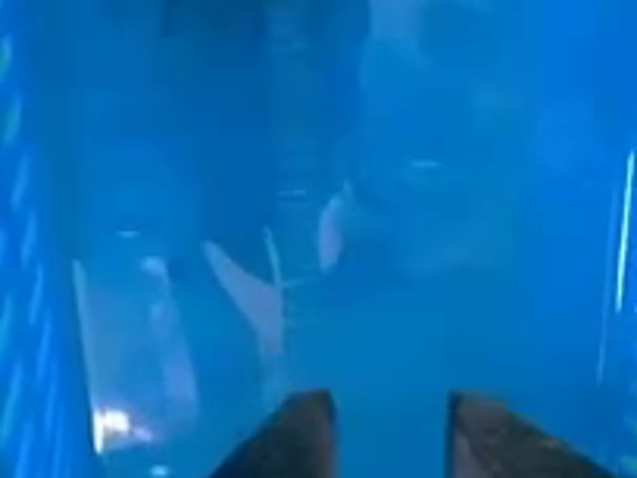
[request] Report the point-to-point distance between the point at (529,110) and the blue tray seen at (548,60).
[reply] roughly 0.8 cm
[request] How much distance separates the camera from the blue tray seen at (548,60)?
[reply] It's roughly 14.7 cm from the lens.
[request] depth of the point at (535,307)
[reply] That's 16.2 cm.
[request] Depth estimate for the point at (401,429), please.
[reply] Around 16.2 cm.
